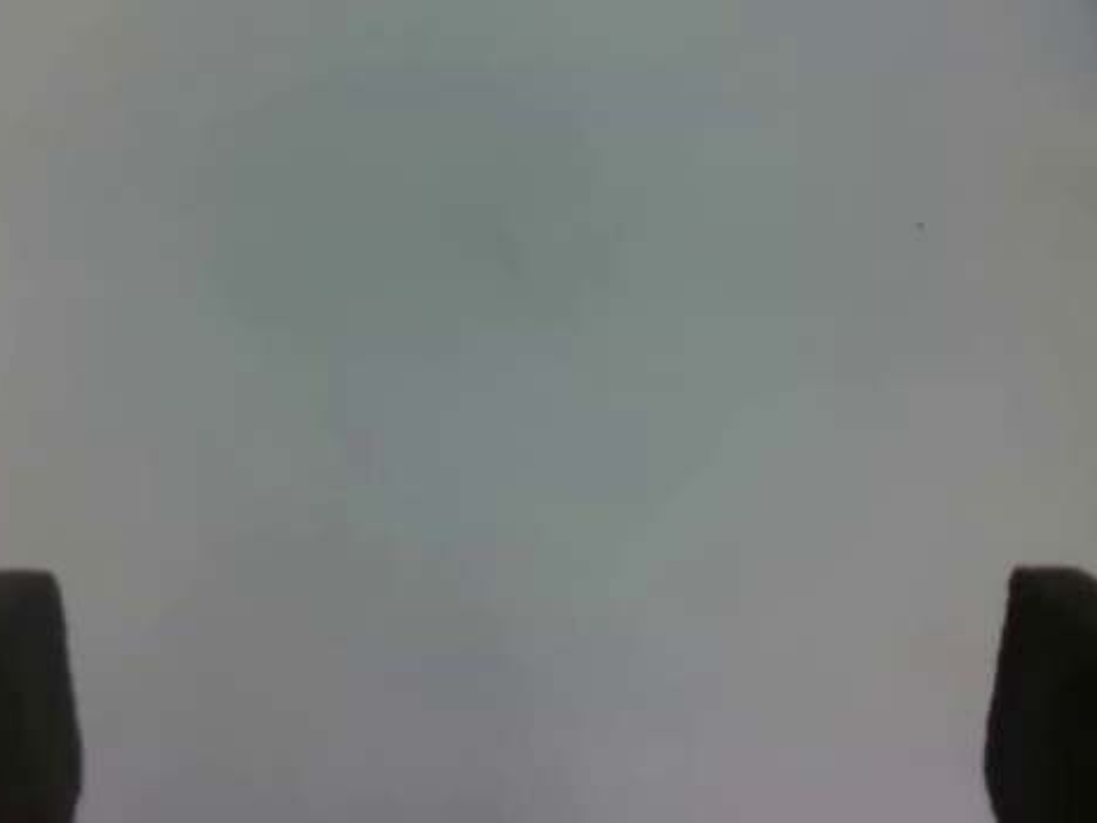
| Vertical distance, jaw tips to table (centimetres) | 22.5 |
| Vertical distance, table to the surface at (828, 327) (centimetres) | 0.0 |
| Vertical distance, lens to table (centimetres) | 34.4 |
